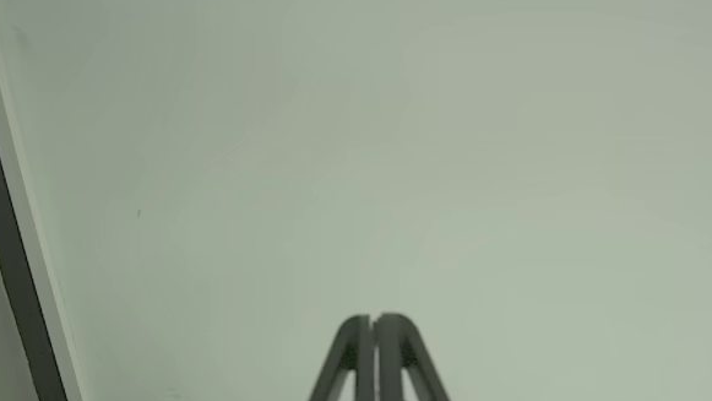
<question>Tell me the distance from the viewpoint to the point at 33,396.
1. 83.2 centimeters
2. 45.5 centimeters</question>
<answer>1. 83.2 centimeters</answer>
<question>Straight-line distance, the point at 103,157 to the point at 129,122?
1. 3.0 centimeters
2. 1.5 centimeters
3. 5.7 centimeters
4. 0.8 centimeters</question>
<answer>3. 5.7 centimeters</answer>
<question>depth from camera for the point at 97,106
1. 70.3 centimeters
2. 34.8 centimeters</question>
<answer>1. 70.3 centimeters</answer>
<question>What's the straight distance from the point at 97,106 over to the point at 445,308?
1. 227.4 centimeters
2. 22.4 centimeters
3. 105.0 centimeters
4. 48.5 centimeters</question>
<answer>4. 48.5 centimeters</answer>
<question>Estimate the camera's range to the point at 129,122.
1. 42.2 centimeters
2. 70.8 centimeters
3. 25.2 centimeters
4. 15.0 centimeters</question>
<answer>2. 70.8 centimeters</answer>
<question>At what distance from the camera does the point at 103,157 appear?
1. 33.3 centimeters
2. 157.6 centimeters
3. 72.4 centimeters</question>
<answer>3. 72.4 centimeters</answer>
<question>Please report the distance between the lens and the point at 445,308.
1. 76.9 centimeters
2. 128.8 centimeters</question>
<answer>1. 76.9 centimeters</answer>
